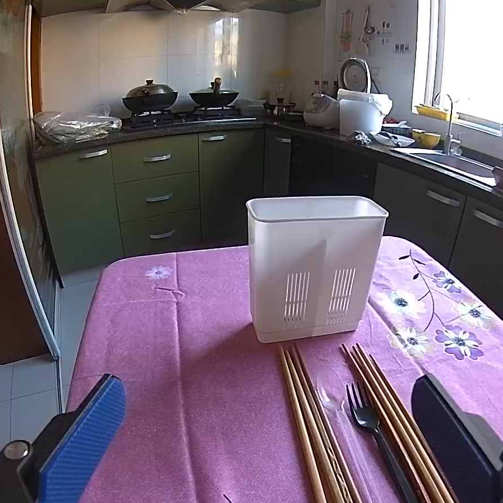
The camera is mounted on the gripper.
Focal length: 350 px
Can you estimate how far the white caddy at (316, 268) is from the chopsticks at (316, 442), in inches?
6.9
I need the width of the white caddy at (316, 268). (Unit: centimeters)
14.2
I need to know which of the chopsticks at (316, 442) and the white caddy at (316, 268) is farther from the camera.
white caddy
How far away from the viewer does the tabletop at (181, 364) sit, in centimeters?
37.3
